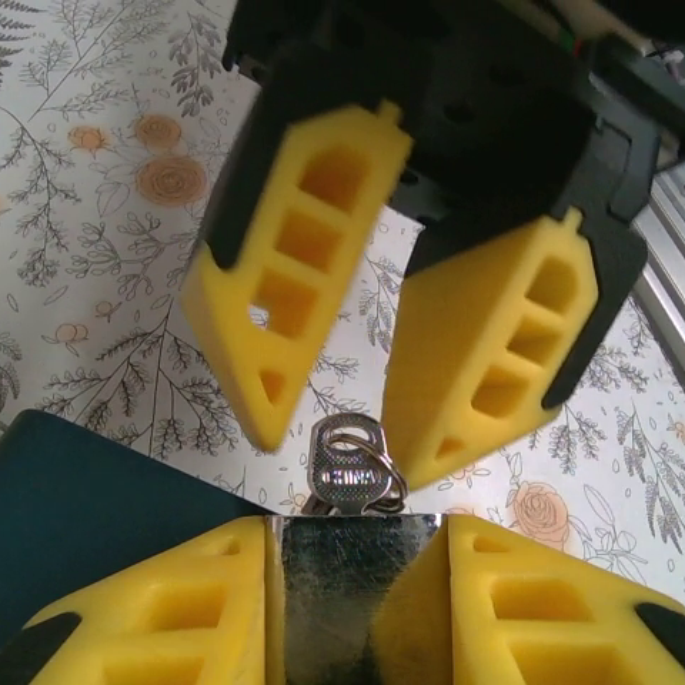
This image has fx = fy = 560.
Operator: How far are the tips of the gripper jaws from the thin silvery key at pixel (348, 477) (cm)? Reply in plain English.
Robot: The Euclidean distance from the gripper fingertips to the thin silvery key at pixel (348, 477) is 1.2 centimeters.
